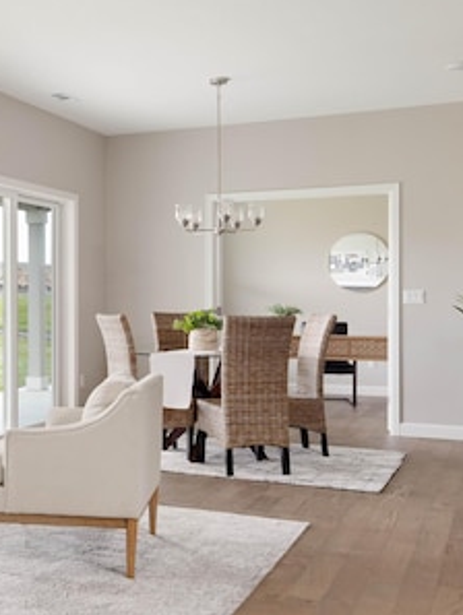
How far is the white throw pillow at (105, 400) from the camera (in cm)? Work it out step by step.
Opposite edges: (83, 420), (131, 377)
Physical span ≈ 28.2 cm
Span in the image = √((131 − 83)² + (420 − 377)²) = 64 px
Focal length ≈ 850 px
Distance from the camera = focal length × physical span / span in the image = 850 × 28.2 / 64 = 374.5 cm
